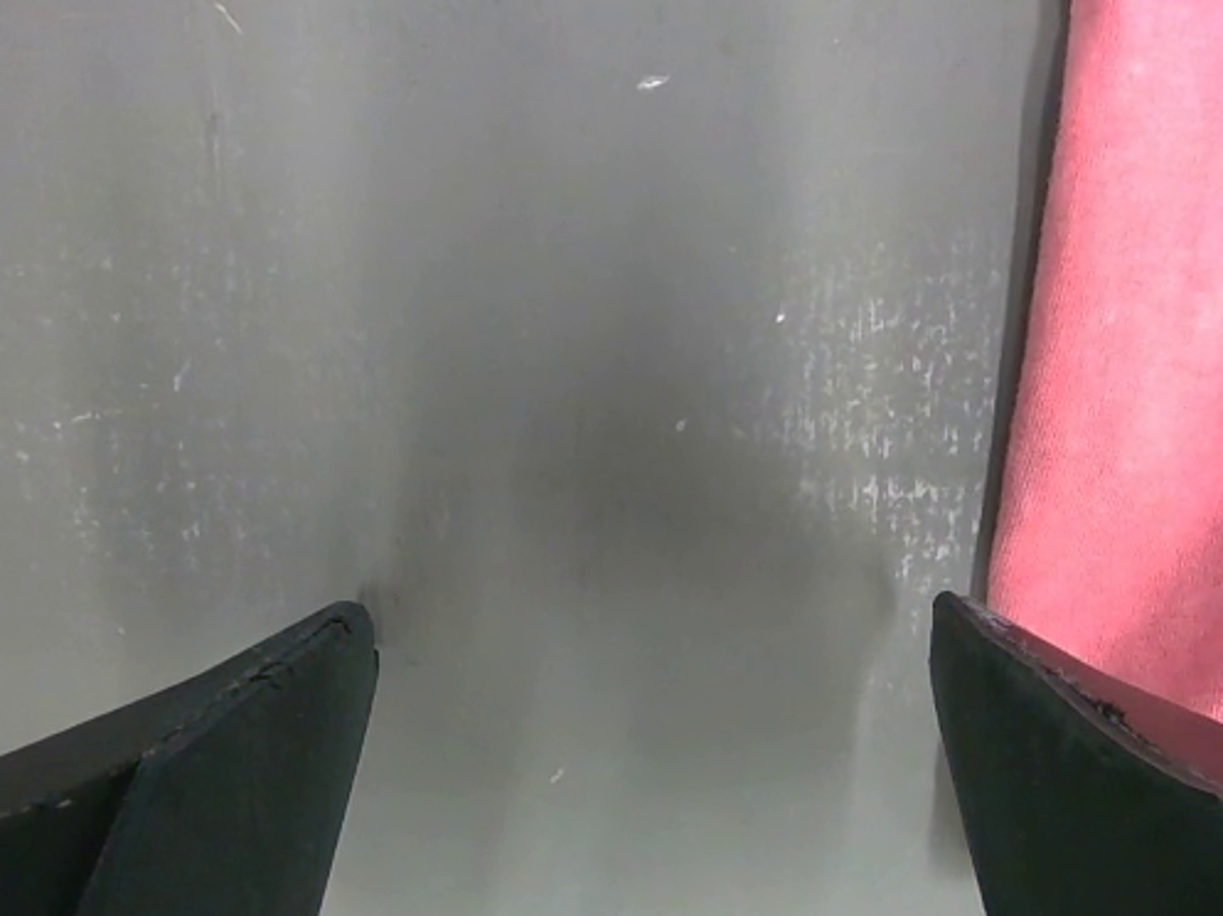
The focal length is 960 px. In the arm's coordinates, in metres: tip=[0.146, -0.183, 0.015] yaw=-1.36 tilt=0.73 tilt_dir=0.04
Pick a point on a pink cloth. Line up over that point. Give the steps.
Pink cloth: at (1209, 498)
Where the gripper would land: (639, 609)
Gap right in the picture: about 0.091 m
Gap up in the picture: about 0.017 m
Picture right, in the arm's axes = (cos(yaw), sin(yaw)) = (cos(-1.36), sin(-1.36)) = (0.209, -0.978)
Picture up, in the arm's axes = (-sin(yaw), cos(yaw)) = (0.978, 0.209)
Move = gap right * picture right + gap up * picture up = 0.091 * (0.209, -0.978) + 0.017 * (0.978, 0.209) = (0.036, -0.085) m
Goal = tip + move = (0.146, -0.183) + (0.036, -0.085) = (0.182, -0.268) m
Distance to move = sqrt(0.036^2 + (-0.085)^2) = 0.092 m
Lined up to begin with (within 0.02 m)? 0.092 >= 0.02, so no
